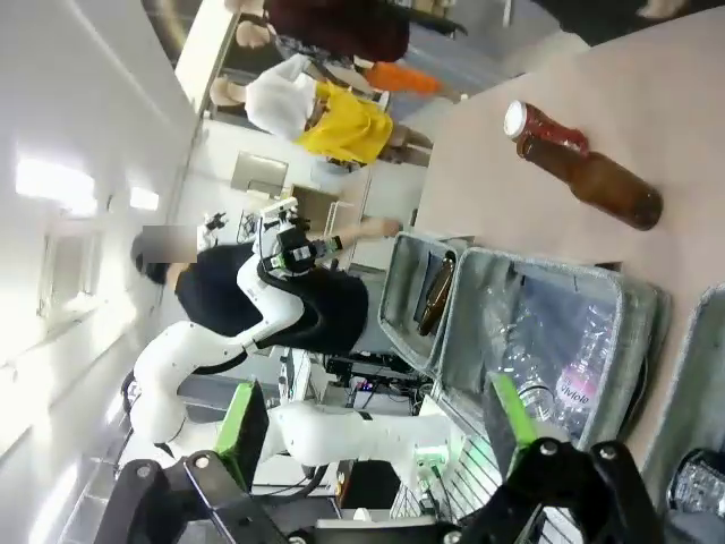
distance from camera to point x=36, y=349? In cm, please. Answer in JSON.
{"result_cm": 204}
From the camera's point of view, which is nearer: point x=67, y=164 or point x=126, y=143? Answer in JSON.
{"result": "point x=67, y=164"}
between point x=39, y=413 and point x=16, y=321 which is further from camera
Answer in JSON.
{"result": "point x=39, y=413"}
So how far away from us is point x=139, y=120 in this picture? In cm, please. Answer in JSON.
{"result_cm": 331}
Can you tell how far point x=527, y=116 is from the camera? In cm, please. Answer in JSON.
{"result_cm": 45}
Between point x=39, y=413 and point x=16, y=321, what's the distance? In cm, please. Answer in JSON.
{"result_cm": 74}
